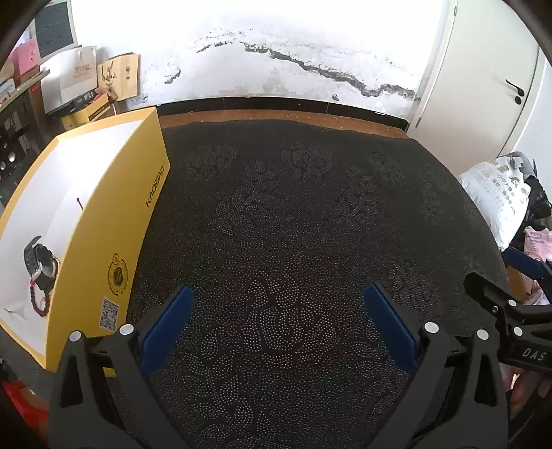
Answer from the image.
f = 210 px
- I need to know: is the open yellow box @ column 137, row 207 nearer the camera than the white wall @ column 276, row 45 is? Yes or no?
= yes
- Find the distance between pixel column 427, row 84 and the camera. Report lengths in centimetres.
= 112.4
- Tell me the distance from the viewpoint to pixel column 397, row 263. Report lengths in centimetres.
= 23.7
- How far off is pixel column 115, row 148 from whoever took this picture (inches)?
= 9.7
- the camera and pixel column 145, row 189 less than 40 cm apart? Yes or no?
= yes
